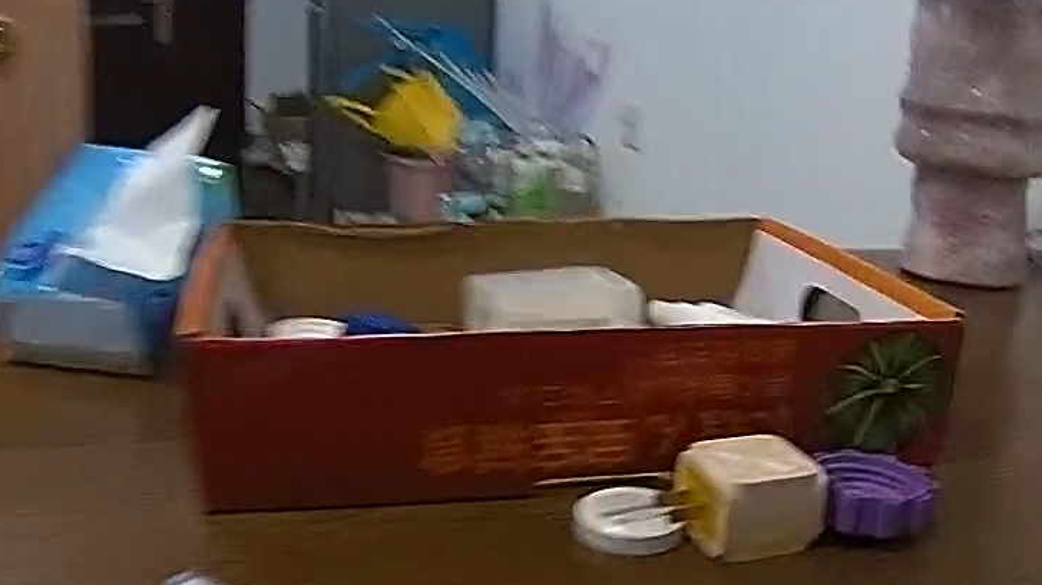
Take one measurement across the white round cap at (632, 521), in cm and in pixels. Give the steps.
Physical span ≈ 4.1 cm
Edges: (572, 521), (682, 521)
Span in pixels = 682 − 572 = 110 px
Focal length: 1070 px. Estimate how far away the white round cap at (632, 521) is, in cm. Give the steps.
Distance from the camera = focal length × physical span ÷ span in pixels = 1070 × 4.1 ÷ 110 = 39.9 cm
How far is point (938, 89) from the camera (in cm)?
78.5
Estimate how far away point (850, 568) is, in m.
0.374
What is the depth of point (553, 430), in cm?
41.5
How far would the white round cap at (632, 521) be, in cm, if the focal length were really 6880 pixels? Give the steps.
Distance from the camera = focal length × physical span ÷ span in pixels = 6880 × 4.1 ÷ 110 = 256.4 cm
